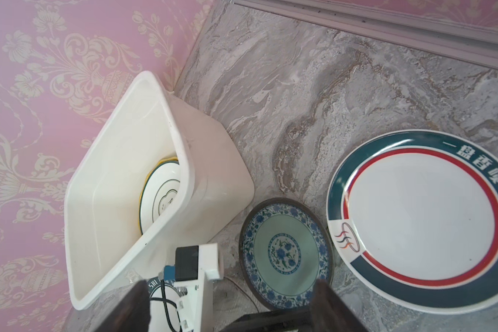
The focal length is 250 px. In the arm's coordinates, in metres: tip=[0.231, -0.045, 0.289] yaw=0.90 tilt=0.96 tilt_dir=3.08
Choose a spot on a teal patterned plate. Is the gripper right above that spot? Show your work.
Teal patterned plate: at (284, 247)
Where the gripper would land: (374, 250)
Error right in the picture: about -0.120 m
Error up in the picture: about -0.002 m
Picture right, in the arm's axes = (cos(yaw), sin(yaw)) = (cos(0.90), sin(0.90)) = (0.622, 0.783)
Picture up, in the arm's axes = (-sin(yaw), cos(yaw)) = (-0.783, 0.622)
Move = error right * picture right + error up * picture up = -0.120 * (0.622, 0.783) + (-0.002) * (-0.783, 0.622) = (-0.073, -0.095) m
New position = tip + move = (0.231, -0.045) + (-0.073, -0.095) = (0.158, -0.140) m
Length of the move = sqrt((-0.073)^2 + (-0.095)^2) = 0.120 m
Lined up (within 0.02 m)? 0.120 >= 0.02, so no
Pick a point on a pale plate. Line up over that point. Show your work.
Pale plate: at (432, 226)
Where the gripper would land: (374, 250)
Error right in the picture: about 0.061 m
Error up in the picture: about 0.026 m
Picture right, in the arm's axes = (cos(yaw), sin(yaw)) = (cos(0.90), sin(0.90)) = (0.622, 0.783)
Picture up, in the arm's axes = (-sin(yaw), cos(yaw)) = (-0.783, 0.622)
Move = error right * picture right + error up * picture up = 0.061 * (0.622, 0.783) + 0.026 * (-0.783, 0.622) = (0.018, 0.064) m
New position = tip + move = (0.231, -0.045) + (0.018, 0.064) = (0.249, 0.019) m
Length of the move = sqrt(0.018^2 + 0.064^2) = 0.066 m
Lined up before the move (within 0.02 m)? 0.066 >= 0.02, so no
